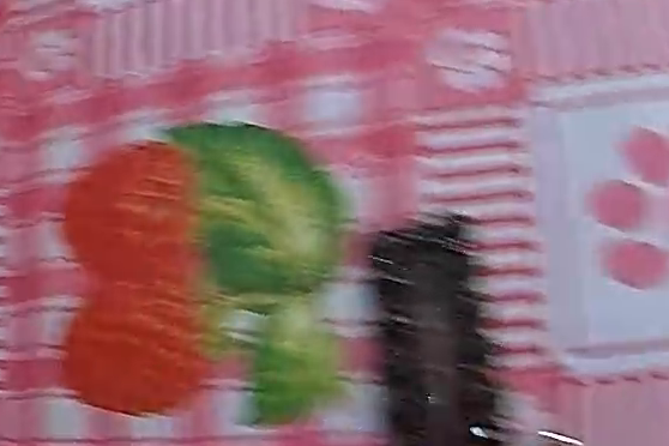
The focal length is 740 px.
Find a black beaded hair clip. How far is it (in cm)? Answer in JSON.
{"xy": [440, 396], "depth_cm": 16.7}
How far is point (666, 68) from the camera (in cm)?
16.5
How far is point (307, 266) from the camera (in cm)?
18.9
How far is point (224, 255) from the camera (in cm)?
19.7
